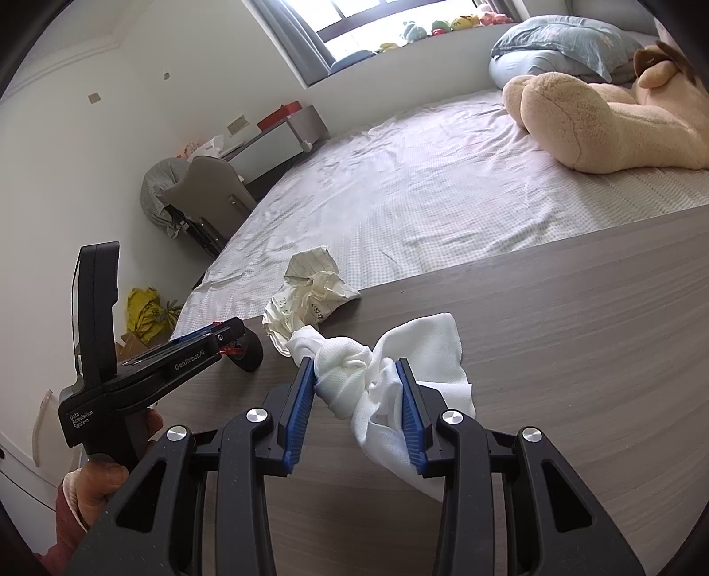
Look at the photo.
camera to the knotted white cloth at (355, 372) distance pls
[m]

Approximately 0.114 m.

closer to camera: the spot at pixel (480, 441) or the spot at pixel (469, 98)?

It looks like the spot at pixel (480, 441) is nearer.

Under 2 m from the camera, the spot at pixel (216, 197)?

yes

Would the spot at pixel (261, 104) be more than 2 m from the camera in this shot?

no

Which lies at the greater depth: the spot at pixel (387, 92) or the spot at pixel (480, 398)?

The spot at pixel (387, 92) is further.

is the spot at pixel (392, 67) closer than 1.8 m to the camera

yes

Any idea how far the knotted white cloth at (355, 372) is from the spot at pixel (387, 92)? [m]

That's roughly 1.662 m.

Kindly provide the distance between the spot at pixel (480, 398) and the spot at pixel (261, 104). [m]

I get 1.906 m.

